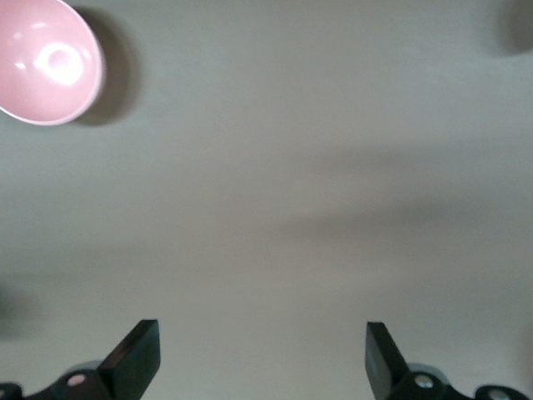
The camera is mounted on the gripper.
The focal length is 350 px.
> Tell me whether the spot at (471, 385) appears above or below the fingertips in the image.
Below.
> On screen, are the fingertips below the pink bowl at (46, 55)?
Yes.
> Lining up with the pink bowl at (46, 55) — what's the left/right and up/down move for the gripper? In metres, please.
Left: 0.267 metres; up: 0.200 metres.
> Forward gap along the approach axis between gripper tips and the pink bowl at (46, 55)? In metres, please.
0.266 metres.
